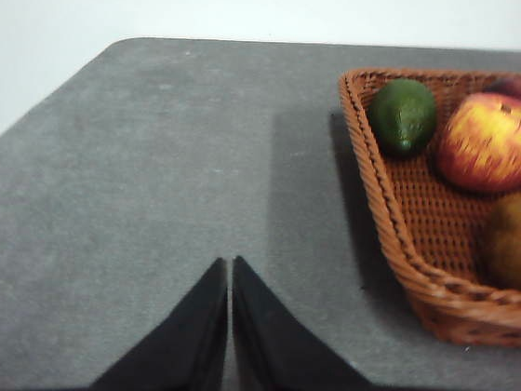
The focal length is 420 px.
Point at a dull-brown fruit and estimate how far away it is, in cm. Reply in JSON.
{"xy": [504, 240], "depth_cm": 23.9}
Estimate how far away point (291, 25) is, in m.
0.678
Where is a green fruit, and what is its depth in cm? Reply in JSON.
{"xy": [402, 115], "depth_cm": 34.8}
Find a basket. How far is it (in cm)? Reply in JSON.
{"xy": [391, 214], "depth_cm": 23.1}
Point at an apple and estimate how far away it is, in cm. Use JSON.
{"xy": [483, 141], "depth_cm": 29.8}
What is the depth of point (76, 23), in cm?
71.1
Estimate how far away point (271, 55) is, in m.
0.648
